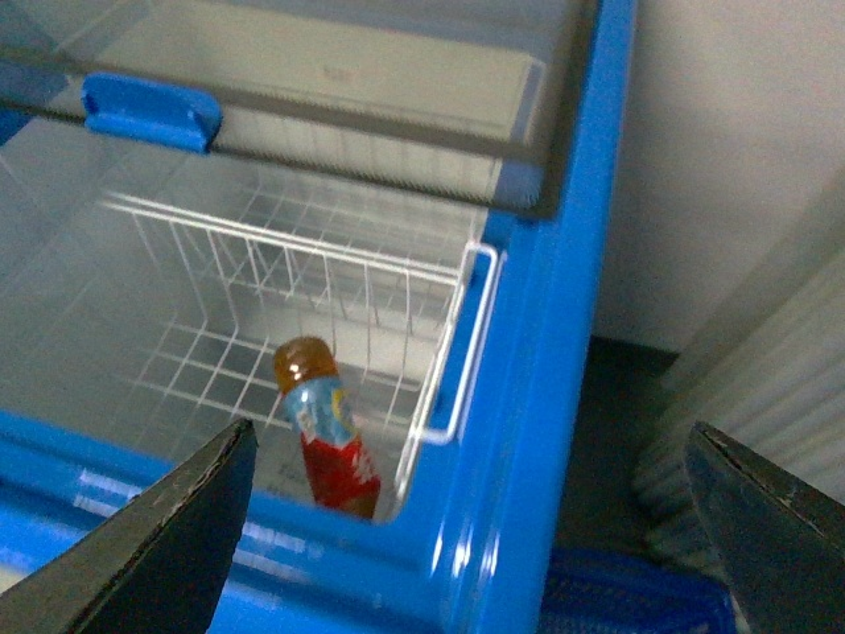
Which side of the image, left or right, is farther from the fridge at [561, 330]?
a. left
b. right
a
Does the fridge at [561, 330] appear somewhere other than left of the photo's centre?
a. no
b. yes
b
